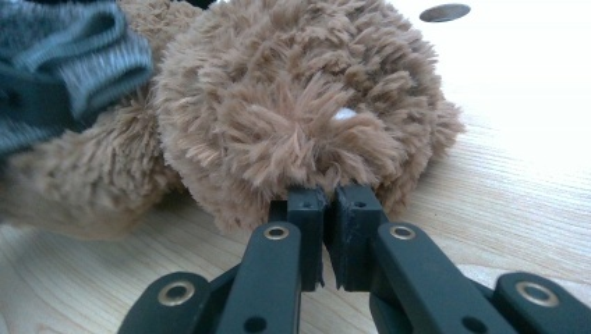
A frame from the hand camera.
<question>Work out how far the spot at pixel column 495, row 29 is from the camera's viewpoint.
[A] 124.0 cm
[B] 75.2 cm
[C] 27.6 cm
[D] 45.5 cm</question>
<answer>[C]</answer>
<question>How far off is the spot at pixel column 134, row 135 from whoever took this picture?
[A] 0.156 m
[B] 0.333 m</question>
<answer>[A]</answer>
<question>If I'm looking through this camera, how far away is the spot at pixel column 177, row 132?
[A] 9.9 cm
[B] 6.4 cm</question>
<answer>[A]</answer>
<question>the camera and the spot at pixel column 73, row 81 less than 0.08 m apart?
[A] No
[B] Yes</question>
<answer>[A]</answer>
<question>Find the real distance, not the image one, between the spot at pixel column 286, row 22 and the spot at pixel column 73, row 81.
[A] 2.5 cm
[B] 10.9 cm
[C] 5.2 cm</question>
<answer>[B]</answer>
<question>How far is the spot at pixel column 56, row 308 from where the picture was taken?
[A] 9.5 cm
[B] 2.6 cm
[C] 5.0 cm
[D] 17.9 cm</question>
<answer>[D]</answer>
